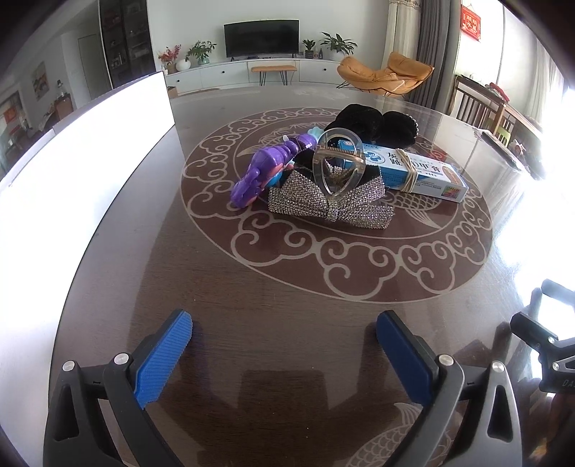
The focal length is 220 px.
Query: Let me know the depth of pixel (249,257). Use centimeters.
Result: 13.7
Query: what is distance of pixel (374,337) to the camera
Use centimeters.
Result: 10.6
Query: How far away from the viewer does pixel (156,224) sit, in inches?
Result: 6.1
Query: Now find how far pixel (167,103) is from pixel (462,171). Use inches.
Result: 17.5
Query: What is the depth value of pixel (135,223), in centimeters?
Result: 15.7
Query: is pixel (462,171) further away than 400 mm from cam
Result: No.
